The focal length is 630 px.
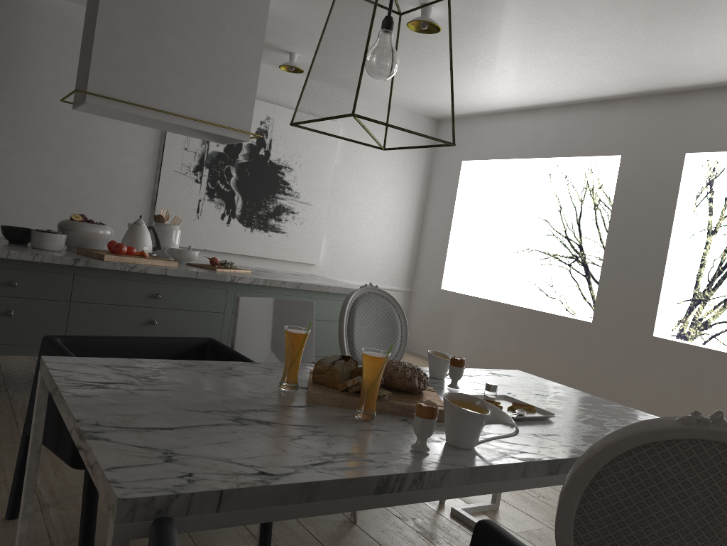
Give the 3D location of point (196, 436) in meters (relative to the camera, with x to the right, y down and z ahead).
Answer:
(-0.32, 0.31, 1.20)

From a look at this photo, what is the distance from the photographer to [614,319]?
4.57 metres

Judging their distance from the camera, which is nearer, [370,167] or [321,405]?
[321,405]

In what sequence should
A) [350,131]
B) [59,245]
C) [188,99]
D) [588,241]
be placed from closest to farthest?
[59,245]
[188,99]
[588,241]
[350,131]

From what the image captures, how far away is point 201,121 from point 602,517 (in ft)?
9.95

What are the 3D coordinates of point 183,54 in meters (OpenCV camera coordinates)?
(-0.98, -1.19, 3.43)

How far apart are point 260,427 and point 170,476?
33cm

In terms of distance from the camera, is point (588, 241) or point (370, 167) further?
point (370, 167)

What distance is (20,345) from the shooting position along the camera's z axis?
115 inches

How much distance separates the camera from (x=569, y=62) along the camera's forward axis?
4.11 metres

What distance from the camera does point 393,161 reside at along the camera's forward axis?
20.4 ft

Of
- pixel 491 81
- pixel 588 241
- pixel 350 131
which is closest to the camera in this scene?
pixel 491 81

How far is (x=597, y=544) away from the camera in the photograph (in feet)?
3.36

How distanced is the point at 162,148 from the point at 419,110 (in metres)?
2.52

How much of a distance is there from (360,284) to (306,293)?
245 centimetres

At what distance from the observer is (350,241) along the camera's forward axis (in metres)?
6.05

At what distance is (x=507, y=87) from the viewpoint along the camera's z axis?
490cm

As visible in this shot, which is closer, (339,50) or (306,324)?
(339,50)

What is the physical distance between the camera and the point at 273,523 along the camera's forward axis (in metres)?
2.16

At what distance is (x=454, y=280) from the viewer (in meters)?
6.23

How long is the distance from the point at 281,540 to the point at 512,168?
478 cm

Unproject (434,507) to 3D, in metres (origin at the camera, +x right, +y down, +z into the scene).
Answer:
(0.28, 0.94, 2.51)

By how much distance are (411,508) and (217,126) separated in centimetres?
231
